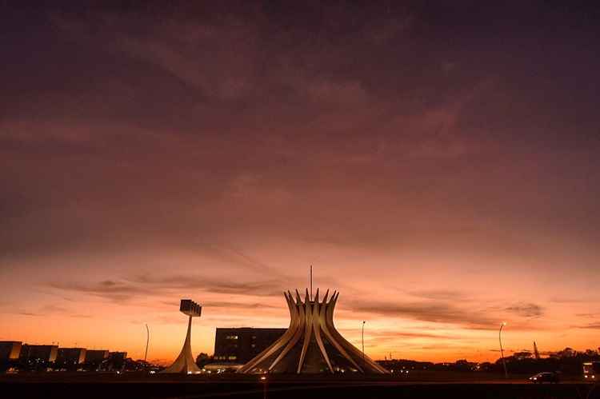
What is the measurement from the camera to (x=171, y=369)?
60312 millimetres

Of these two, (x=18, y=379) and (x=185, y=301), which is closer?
(x=18, y=379)

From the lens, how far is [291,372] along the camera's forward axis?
5181cm

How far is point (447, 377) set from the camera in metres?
43.6

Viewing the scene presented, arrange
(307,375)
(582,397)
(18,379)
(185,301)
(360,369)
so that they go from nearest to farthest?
(582,397), (18,379), (307,375), (360,369), (185,301)

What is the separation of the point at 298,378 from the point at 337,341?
2056 centimetres

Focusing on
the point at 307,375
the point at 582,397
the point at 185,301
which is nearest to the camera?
the point at 582,397

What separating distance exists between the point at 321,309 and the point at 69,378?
33.0 m

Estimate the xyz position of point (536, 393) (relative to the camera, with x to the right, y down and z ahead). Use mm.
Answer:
(14533, 11901, 27125)

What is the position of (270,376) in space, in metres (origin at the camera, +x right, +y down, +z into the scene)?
(-2.91, 17.63, 44.00)

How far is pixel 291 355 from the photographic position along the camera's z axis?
2201 inches

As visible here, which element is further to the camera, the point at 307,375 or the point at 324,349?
the point at 324,349

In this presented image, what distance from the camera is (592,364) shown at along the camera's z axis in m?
42.2

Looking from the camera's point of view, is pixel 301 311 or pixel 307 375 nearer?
pixel 307 375

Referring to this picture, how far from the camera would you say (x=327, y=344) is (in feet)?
190

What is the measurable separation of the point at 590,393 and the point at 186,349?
50.5 meters

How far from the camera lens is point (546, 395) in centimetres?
2606

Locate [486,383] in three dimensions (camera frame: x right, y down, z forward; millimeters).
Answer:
(13666, 13462, 32281)

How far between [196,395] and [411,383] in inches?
705

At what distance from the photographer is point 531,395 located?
25.8 meters

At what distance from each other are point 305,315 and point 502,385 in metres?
34.2

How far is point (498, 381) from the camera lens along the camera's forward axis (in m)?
36.5

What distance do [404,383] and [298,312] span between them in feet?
95.2
